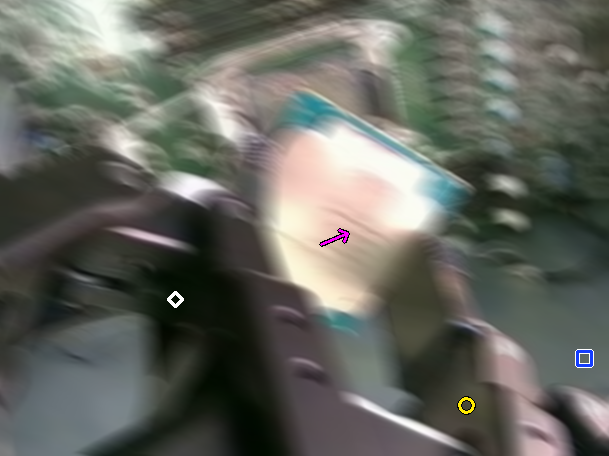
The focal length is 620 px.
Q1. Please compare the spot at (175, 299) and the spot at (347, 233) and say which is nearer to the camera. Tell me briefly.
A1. The spot at (175, 299) is closest.

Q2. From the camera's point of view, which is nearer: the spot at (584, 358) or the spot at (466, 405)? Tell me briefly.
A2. The spot at (466, 405) is in front.

